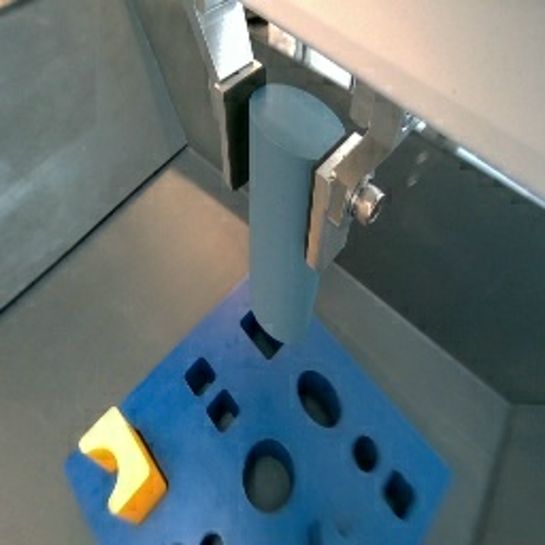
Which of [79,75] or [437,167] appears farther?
[79,75]

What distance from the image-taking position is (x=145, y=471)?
0.22 meters

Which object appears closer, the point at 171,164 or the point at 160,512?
the point at 160,512

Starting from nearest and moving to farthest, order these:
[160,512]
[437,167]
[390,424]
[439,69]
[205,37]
[439,69] → [205,37] → [160,512] → [390,424] → [437,167]

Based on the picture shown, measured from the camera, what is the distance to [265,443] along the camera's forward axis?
288mm

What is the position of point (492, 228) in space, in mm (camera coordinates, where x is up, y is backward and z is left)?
(30, -299, -206)

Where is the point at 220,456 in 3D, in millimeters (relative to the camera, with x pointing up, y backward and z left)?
(-115, -275, 38)

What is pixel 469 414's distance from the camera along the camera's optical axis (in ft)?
1.13

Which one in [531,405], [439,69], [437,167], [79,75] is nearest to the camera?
[439,69]

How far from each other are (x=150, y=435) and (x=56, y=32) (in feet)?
1.30

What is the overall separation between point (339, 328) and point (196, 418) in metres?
0.18

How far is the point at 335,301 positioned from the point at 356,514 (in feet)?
0.60

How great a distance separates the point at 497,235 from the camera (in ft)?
0.98

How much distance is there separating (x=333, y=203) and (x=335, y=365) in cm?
21.6

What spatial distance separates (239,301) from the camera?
340 mm

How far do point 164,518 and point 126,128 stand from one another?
0.38 metres

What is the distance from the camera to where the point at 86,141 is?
1.419ft

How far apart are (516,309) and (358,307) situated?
0.15m

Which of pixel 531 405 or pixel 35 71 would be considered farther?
pixel 35 71

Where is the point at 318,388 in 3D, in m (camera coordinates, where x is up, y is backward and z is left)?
(-0.086, -0.328, -0.051)

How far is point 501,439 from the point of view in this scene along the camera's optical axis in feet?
1.09

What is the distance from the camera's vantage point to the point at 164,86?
1.620 feet

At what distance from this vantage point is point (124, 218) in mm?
447
